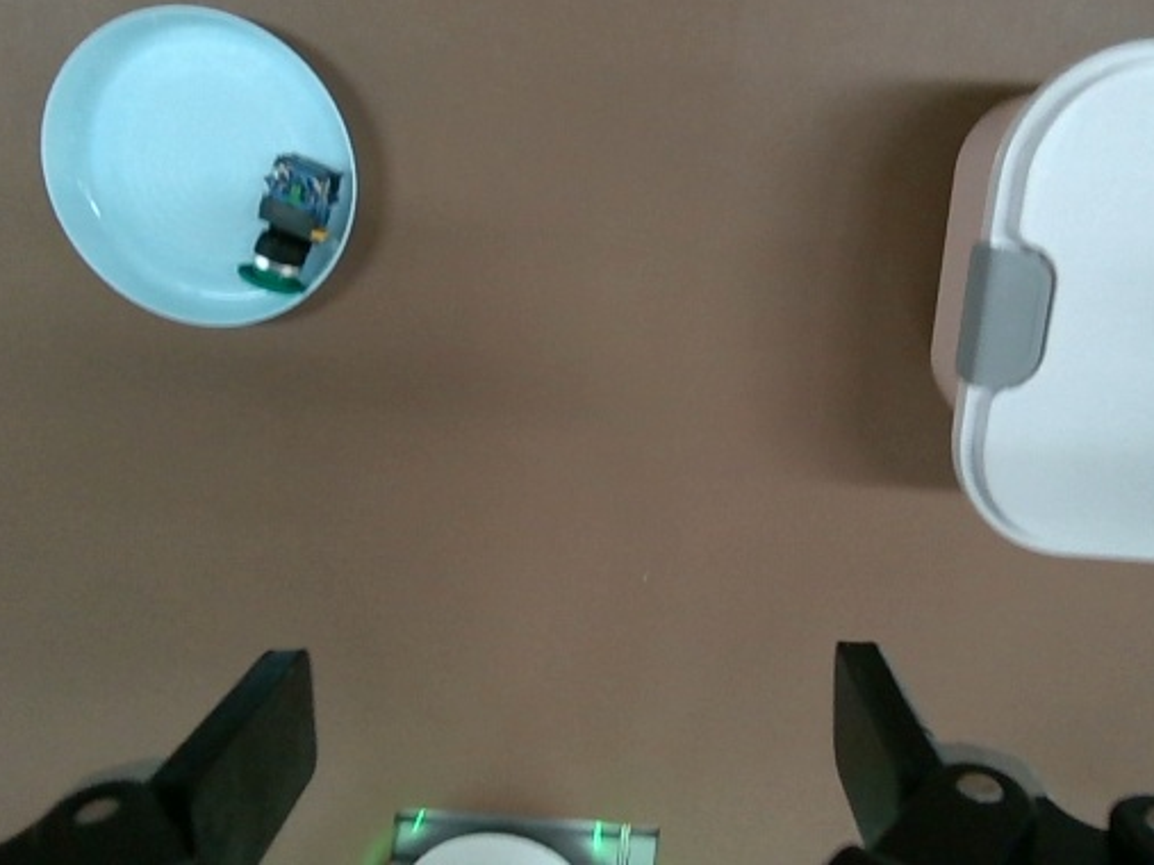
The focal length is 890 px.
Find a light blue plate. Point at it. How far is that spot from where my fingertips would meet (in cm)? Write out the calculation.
Where the fingertips would meet: at (579, 662), depth ≈ 16.4 cm
Light blue plate: at (176, 108), depth ≈ 51.6 cm
Ahead = object depth − fingertip depth = 51.6 − 16.4 = 35.2 cm
Right of the fingertips ≈ -26.0 cm
Down from the fingertips ≈ -19.2 cm
Total distance = √(ahead² + right² + down²) = √(35.2² + (-26.0)² + (-19.2)²) = 47.8 cm
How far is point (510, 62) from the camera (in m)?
0.508
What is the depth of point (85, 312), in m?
0.555
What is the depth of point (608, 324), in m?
0.551
